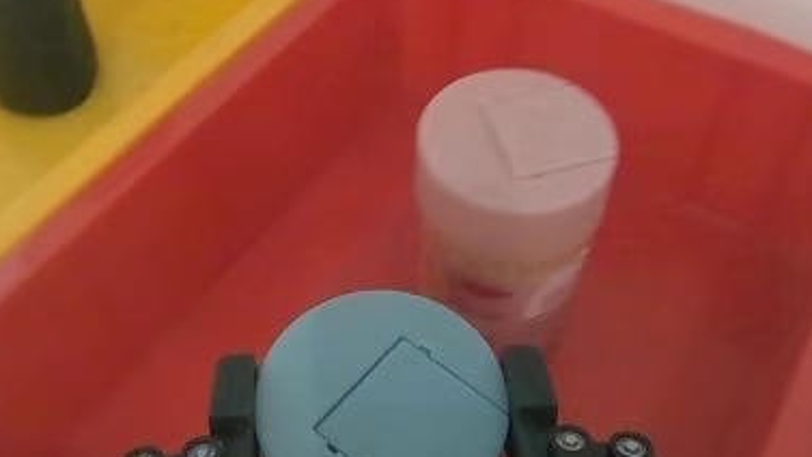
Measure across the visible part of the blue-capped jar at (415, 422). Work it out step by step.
True size ≈ 4.5 cm
Opposite edges: (257, 422), (507, 422)
Size in pixels = 507 − 257 = 250 px
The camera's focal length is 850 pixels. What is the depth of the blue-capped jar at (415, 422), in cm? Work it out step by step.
Distance from the camera = focal length × true size / size in pixels = 850 × 4.5 / 250 = 15.3 cm
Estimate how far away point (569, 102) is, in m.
0.227
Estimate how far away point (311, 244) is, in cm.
31.8
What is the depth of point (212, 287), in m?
0.307
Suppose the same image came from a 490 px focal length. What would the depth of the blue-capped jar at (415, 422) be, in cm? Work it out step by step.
Distance from the camera = focal length × true size / size in pixels = 490 × 4.5 / 250 = 8.8 cm
